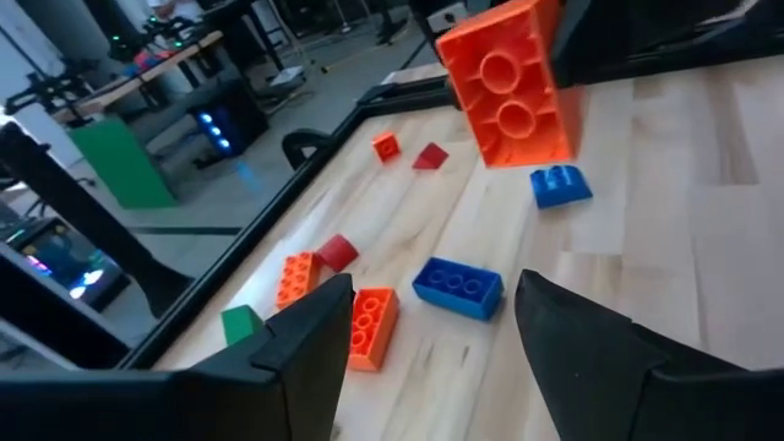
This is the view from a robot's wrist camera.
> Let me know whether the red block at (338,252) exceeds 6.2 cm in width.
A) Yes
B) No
B)
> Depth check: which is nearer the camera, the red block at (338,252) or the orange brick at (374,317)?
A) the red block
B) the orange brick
B)
